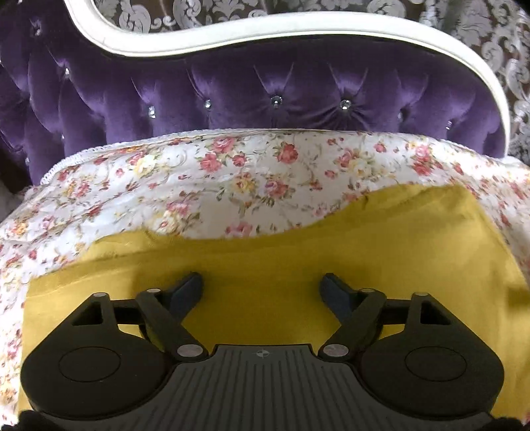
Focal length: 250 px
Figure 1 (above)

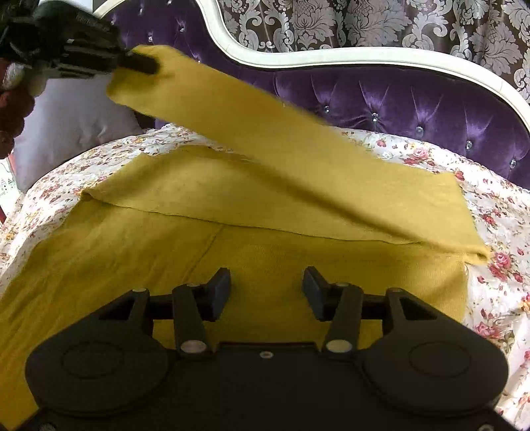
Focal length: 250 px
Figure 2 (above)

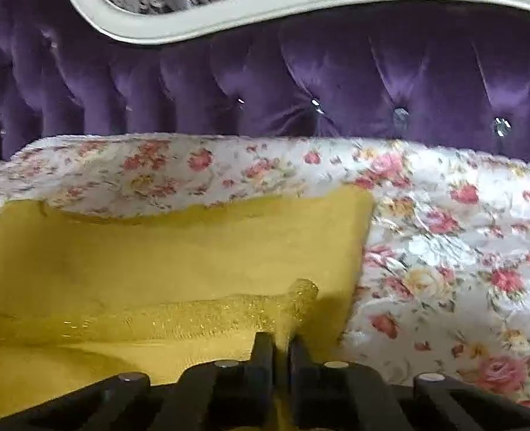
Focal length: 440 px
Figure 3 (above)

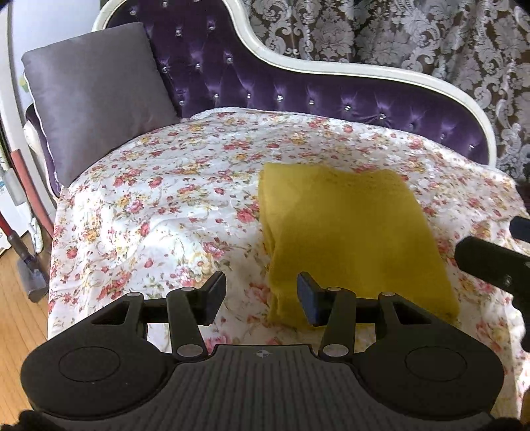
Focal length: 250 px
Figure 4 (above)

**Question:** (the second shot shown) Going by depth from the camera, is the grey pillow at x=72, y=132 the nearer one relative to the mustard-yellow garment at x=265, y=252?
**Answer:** no

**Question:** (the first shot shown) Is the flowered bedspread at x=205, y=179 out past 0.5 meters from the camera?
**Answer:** no

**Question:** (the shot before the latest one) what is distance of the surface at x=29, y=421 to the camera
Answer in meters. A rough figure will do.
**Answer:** I'd estimate 0.06 meters.

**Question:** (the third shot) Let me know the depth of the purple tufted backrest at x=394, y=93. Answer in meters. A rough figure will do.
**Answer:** Roughly 0.39 meters from the viewpoint.

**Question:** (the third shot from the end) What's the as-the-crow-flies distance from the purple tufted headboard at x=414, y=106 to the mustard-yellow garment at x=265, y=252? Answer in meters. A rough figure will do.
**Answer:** They're about 0.37 meters apart.

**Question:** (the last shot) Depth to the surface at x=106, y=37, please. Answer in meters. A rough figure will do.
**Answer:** Roughly 0.39 meters from the viewpoint.

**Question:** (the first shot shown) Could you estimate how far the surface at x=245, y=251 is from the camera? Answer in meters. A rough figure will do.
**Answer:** The depth is 0.17 meters.

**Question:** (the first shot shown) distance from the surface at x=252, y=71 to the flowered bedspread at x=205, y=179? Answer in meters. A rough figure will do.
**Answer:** Close to 0.17 meters.

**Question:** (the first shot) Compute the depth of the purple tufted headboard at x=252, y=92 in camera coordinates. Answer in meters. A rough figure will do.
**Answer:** Roughly 0.30 meters.

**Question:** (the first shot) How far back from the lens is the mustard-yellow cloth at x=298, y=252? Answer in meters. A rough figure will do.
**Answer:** I'd say 0.17 meters.

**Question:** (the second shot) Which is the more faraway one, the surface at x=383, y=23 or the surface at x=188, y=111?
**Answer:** I'd go with the surface at x=383, y=23.

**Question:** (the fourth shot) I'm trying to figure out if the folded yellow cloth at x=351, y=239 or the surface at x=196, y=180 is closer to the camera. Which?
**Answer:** The folded yellow cloth at x=351, y=239 is the nearer one.

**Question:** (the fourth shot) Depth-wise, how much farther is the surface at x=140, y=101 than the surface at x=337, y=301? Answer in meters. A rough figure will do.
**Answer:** 0.40 meters more distance.

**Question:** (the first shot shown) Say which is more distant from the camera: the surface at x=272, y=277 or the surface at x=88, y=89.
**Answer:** The more distant is the surface at x=88, y=89.

